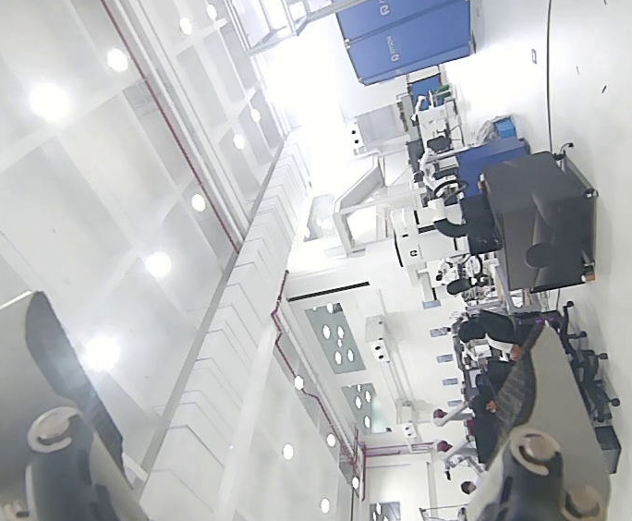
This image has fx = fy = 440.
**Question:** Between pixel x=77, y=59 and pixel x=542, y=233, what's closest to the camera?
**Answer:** pixel x=542, y=233

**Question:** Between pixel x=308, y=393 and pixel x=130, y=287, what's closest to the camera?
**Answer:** pixel x=130, y=287

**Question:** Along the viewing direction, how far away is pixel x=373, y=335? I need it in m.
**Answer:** about 6.93 metres

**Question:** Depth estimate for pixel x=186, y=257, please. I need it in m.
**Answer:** about 6.06 metres

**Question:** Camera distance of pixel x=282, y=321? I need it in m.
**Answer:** about 6.73 metres

